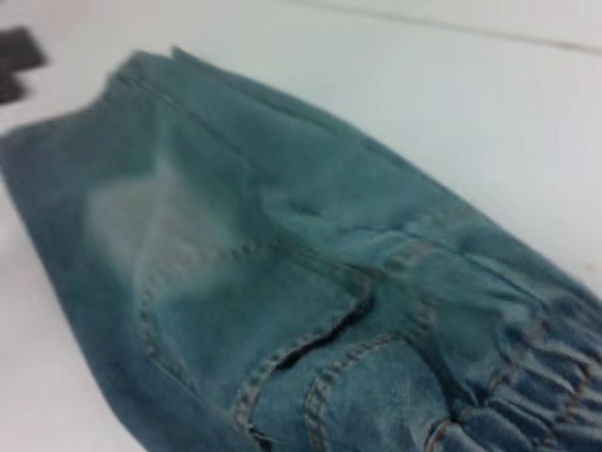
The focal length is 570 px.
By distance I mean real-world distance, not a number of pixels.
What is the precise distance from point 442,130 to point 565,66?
0.272 feet

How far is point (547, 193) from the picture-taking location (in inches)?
12.23

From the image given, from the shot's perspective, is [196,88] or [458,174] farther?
[196,88]

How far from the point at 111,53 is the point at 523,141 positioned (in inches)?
16.60

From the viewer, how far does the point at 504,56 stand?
1.235 feet

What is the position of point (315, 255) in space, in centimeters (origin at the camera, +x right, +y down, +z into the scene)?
(0.5, 1.7, 33.3)

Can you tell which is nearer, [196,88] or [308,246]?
[308,246]

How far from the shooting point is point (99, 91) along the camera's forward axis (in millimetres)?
543

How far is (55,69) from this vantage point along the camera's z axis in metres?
0.601

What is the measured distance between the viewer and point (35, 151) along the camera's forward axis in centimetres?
51.8

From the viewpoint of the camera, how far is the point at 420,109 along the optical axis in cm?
37.9

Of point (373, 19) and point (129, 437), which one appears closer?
point (129, 437)

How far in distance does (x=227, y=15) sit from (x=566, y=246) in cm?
38.1

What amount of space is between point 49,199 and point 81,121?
0.094m

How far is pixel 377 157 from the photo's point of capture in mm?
365

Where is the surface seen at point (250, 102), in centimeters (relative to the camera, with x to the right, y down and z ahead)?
(-4.4, -9.7, 44.4)

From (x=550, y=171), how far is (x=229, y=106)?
245mm

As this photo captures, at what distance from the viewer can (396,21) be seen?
0.436 metres

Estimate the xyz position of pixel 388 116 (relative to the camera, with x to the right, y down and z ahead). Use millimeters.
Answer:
(55, -75, 387)

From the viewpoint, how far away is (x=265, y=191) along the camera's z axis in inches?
15.12

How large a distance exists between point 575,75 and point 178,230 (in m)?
0.270
